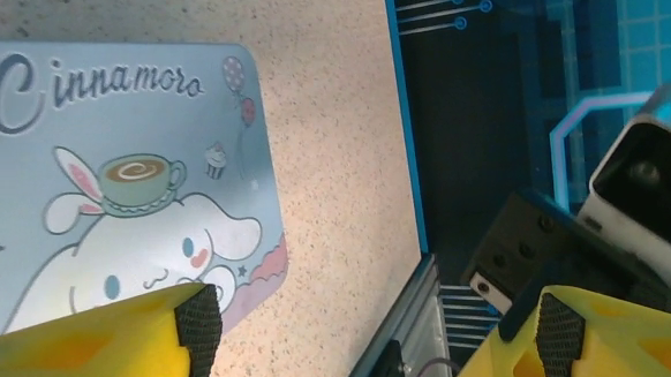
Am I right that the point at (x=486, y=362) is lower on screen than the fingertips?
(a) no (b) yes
(b) yes
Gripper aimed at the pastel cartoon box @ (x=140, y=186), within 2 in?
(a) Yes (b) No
(b) No
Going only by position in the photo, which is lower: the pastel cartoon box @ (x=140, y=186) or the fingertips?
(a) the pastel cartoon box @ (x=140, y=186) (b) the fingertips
(b) the fingertips
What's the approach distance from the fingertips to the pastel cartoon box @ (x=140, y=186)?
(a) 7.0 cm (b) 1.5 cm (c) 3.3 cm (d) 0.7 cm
(a) 7.0 cm
